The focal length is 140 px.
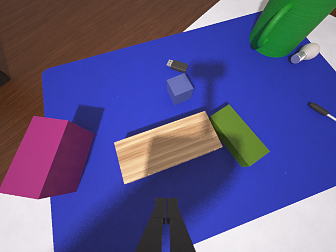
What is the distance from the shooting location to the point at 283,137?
9.22 inches

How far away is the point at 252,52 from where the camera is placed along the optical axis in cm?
29.0

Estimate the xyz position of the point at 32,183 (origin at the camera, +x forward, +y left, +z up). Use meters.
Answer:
(0.156, 0.149, -0.063)

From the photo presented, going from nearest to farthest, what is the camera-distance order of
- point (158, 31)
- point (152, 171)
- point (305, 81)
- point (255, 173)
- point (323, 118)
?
1. point (152, 171)
2. point (255, 173)
3. point (323, 118)
4. point (305, 81)
5. point (158, 31)

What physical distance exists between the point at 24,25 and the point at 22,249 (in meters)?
2.03

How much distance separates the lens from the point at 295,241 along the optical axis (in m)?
0.19

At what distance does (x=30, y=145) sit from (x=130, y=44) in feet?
4.44

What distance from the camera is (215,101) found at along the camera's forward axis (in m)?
0.26

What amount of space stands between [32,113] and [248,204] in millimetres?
1457

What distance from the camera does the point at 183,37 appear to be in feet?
1.00

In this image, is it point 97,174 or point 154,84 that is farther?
point 154,84

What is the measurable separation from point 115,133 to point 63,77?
0.538 feet

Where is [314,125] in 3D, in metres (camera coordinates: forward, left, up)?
(0.240, -0.248, 0.001)

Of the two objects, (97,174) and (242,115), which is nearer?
(97,174)

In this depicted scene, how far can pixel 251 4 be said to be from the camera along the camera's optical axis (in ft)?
1.11

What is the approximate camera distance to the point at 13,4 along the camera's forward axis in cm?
147.4

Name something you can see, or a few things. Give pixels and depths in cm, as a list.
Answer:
- mug [288, 25]: 22.9 cm
- bulb [306, 53]: 26.0 cm
- block [166, 146]: 19.8 cm
- plug [177, 65]: 27.2 cm

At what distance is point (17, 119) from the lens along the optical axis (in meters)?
1.07
